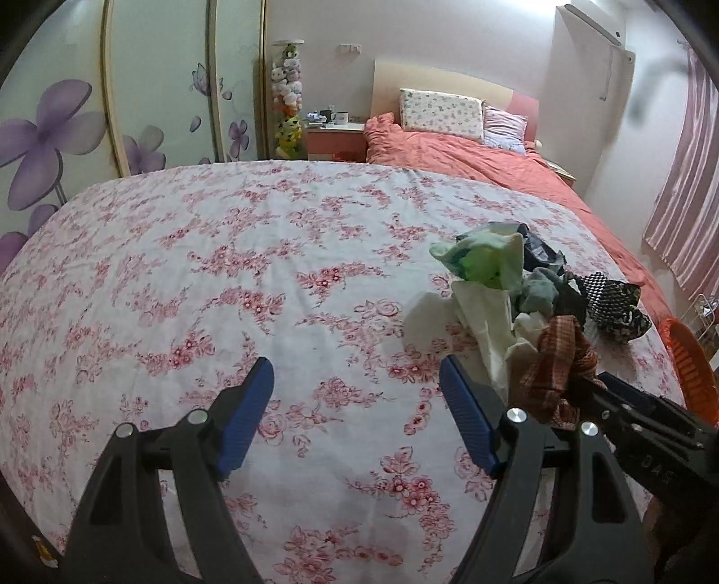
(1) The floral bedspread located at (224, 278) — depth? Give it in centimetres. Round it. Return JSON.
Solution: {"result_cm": 22}
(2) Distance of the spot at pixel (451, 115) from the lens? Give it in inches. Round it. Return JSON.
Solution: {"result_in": 66}
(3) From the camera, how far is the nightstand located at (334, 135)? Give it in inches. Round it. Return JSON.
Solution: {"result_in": 70}
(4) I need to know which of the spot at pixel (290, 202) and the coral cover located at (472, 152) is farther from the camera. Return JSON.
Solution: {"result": "coral cover located at (472, 152)"}
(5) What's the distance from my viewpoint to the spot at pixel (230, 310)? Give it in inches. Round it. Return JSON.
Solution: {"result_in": 8}
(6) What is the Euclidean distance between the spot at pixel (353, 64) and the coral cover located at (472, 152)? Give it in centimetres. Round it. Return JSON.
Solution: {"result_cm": 117}
